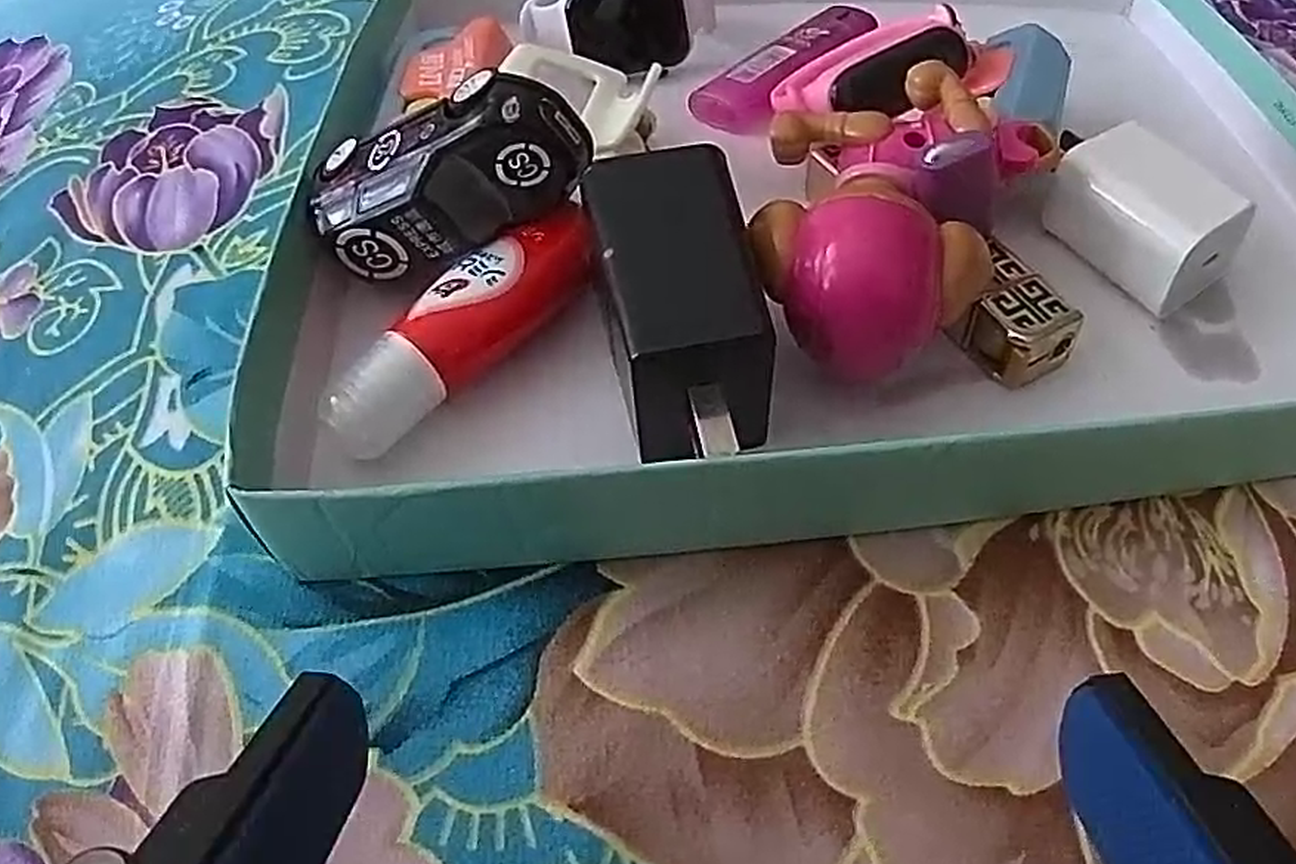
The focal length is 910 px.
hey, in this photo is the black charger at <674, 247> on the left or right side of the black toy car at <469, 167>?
right
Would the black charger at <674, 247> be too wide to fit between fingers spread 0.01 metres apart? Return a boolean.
true
